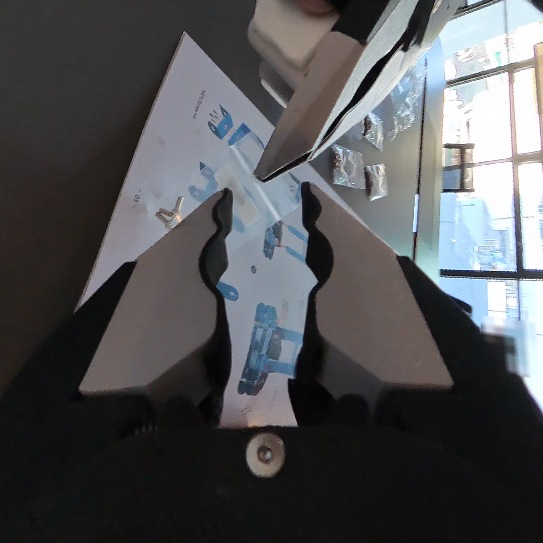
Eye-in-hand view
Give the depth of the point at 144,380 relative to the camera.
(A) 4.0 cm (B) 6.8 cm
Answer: (B) 6.8 cm
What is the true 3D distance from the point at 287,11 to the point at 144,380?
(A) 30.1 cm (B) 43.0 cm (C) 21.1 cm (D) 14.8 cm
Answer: (D) 14.8 cm
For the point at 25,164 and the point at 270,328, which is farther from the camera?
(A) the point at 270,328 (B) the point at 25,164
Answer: (A) the point at 270,328
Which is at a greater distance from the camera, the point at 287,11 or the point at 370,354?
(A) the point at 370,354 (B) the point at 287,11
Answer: (B) the point at 287,11
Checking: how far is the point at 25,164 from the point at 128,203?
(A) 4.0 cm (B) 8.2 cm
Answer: (A) 4.0 cm
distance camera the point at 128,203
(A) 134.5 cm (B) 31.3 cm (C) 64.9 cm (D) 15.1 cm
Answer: (D) 15.1 cm
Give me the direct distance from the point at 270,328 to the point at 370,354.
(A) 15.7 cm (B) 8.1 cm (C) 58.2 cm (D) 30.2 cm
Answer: (A) 15.7 cm
